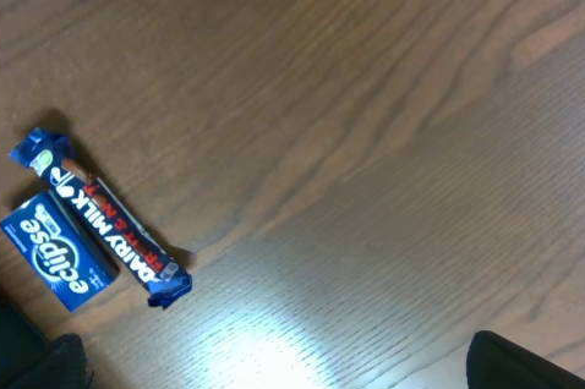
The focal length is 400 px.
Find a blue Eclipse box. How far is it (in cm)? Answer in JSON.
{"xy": [59, 250], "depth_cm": 26.7}
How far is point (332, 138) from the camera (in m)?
0.286
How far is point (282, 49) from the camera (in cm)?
27.4
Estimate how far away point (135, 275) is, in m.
0.268
